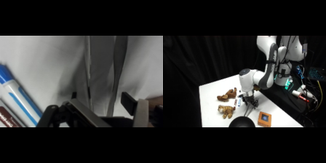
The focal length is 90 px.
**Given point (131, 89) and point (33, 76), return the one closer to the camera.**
Point (33, 76)

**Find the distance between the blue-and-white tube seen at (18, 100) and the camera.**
13.6 cm

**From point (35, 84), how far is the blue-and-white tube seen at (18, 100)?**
3.4 cm

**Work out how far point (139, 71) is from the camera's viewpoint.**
16.6 cm

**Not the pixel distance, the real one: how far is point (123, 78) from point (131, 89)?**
2.9 cm

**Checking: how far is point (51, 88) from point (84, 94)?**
5.9 cm

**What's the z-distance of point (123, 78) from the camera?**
16.6 cm

